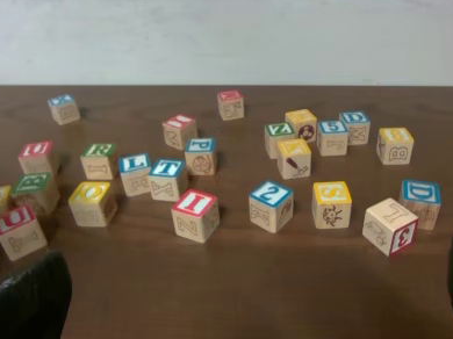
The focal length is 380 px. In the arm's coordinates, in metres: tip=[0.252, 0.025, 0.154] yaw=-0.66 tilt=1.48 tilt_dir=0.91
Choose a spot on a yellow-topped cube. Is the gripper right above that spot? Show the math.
Yellow-topped cube: pixel (93, 207)
Spot straight below the gripper: below the picture
Gap right in the picture ≈ -0.154 m
Gap up in the picture ≈ 0.198 m
Picture right, in the arm's axes = (cos(yaw), sin(yaw)) = (cos(-0.66), sin(-0.66)) = (0.790, -0.613)
Picture up, in the arm's axes = (-sin(yaw), cos(yaw)) = (0.613, 0.790)
Move = gap right × picture right + gap up × picture up = -0.154 × (0.790, -0.613) + 0.198 × (0.613, 0.790) = (0.000, 0.251) m
Target = tip + move = (0.252, 0.025) + (0.000, 0.251) = (0.252, 0.276) m
Distance to move = √(0.000² + 0.251²) = 0.251 m
Lined up (within 0.02 m)? 0.251 ≥ 0.02, so no
